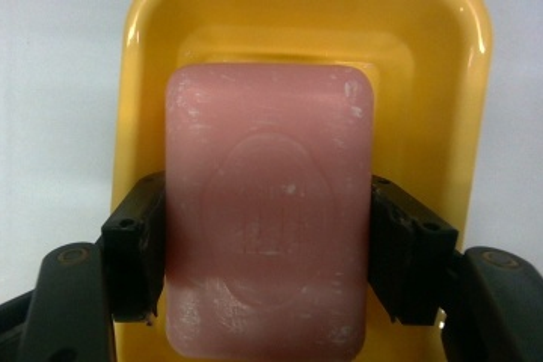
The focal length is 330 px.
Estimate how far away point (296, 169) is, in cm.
6.8
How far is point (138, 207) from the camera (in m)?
0.07
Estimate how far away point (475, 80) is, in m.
0.08
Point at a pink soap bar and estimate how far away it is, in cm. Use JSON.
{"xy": [267, 125], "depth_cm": 6.8}
